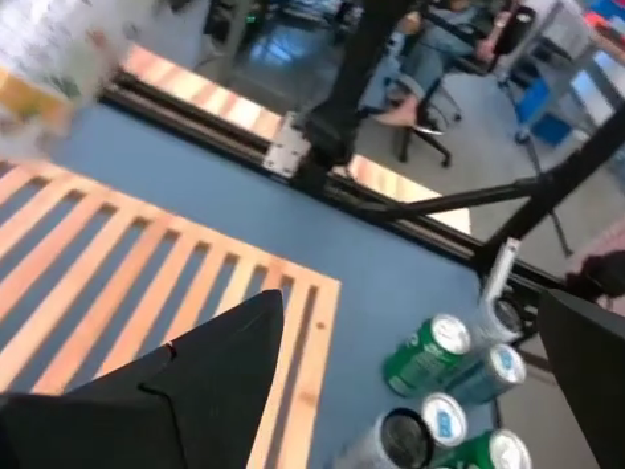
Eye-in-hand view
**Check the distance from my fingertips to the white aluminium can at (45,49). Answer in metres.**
0.245 metres

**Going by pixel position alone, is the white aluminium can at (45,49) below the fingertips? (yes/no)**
No

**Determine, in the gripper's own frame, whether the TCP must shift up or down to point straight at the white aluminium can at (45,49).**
Up

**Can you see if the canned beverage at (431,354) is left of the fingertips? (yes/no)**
No

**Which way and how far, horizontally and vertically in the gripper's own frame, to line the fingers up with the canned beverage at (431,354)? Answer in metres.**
Right 0.059 metres / down 0.258 metres

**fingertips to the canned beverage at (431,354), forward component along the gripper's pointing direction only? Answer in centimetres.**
34.2 centimetres

